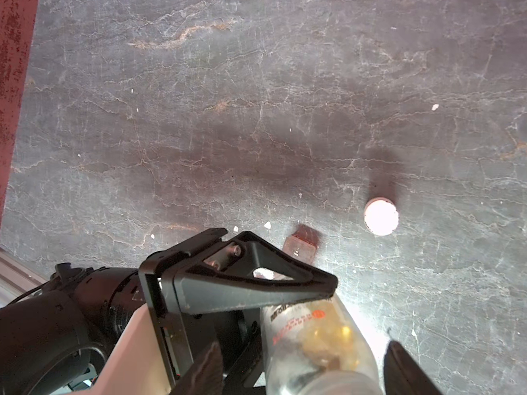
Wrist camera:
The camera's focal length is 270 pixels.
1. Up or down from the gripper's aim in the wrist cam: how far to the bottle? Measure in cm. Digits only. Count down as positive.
+1.0
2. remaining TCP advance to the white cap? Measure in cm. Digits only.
16.2
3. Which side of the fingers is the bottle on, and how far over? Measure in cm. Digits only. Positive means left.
-1.0
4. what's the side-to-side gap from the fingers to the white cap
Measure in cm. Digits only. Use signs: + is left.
-8.0
